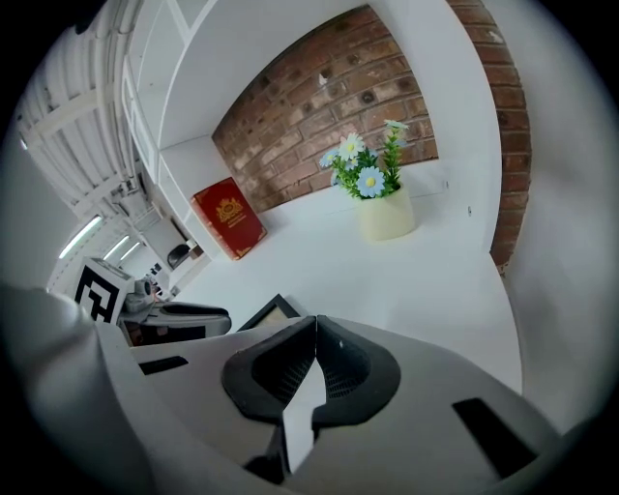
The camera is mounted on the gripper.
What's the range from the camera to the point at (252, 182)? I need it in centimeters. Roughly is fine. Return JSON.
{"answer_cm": 63}
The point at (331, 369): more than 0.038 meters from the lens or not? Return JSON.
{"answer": true}
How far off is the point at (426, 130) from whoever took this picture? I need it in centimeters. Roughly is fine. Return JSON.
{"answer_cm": 26}
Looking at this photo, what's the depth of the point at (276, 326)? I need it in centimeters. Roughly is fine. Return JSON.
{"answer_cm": 9}
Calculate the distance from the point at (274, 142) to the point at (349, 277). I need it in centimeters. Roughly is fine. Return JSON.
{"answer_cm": 54}
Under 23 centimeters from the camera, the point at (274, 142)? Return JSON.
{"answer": false}
